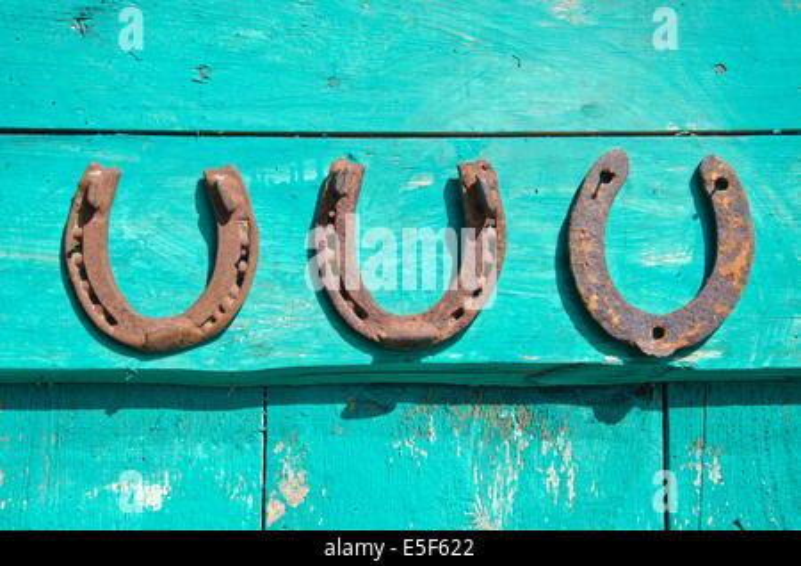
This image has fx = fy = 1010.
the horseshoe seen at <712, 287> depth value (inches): 27.3
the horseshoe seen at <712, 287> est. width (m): 0.123
